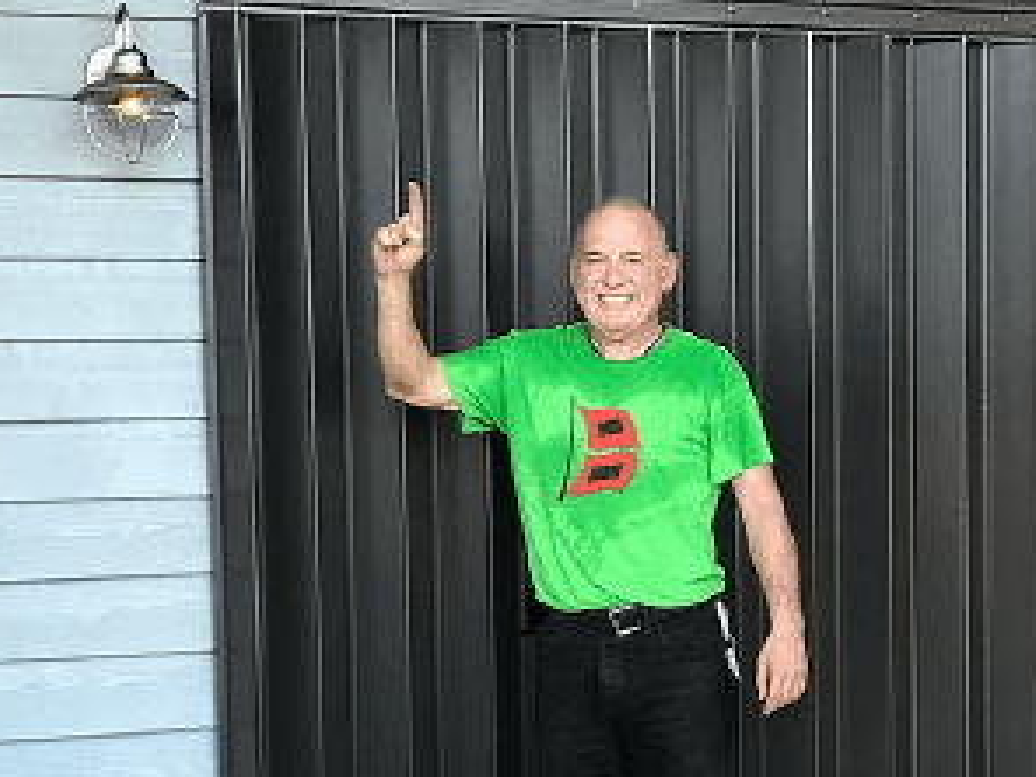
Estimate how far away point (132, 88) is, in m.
3.898
